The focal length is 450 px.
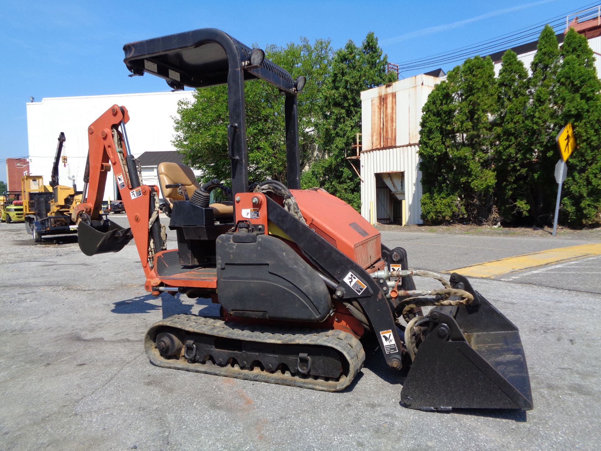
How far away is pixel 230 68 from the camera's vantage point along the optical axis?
381cm

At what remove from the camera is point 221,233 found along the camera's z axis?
452cm

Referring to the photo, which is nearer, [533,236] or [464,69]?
[533,236]

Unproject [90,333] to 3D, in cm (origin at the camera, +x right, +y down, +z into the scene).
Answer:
(-254, 130, 543)

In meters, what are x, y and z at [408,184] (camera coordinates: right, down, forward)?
(4.87, -1.83, 20.30)

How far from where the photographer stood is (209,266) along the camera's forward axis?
15.8ft

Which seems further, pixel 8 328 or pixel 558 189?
pixel 558 189

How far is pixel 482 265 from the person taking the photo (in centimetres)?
891

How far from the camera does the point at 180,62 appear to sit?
15.9ft

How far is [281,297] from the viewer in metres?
3.56

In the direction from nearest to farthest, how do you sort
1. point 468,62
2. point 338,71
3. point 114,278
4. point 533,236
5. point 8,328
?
point 8,328
point 114,278
point 533,236
point 468,62
point 338,71

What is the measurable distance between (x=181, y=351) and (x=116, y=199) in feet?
152

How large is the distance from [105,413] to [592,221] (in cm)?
1599

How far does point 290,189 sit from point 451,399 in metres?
2.68

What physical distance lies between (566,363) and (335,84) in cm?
2338

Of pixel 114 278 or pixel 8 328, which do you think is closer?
pixel 8 328

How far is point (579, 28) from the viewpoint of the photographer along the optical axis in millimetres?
23938

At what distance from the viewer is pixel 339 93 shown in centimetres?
2520

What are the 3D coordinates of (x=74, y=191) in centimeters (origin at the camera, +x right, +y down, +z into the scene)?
(-883, -133, 1758)

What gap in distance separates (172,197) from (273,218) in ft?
5.88

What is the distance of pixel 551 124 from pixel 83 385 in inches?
630

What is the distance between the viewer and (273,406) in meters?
3.39

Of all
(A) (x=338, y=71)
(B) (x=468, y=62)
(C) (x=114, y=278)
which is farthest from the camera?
(A) (x=338, y=71)
